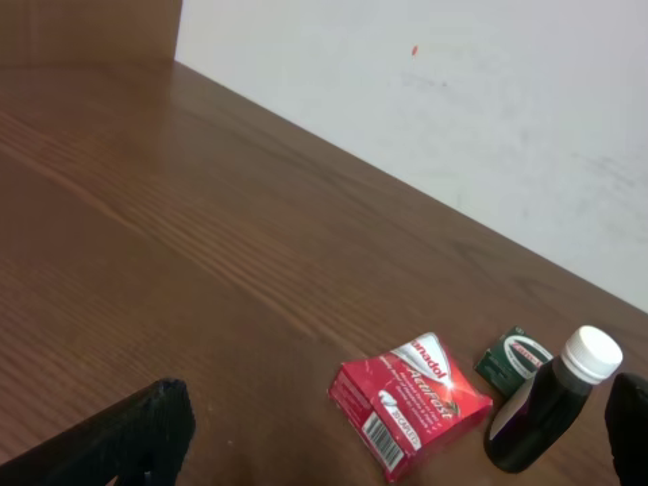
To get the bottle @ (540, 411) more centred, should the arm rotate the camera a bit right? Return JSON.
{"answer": "yes"}

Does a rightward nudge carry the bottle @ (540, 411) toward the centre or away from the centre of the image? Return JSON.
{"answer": "away from the centre"}

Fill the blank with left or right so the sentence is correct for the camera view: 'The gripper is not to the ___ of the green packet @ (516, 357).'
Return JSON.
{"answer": "right"}

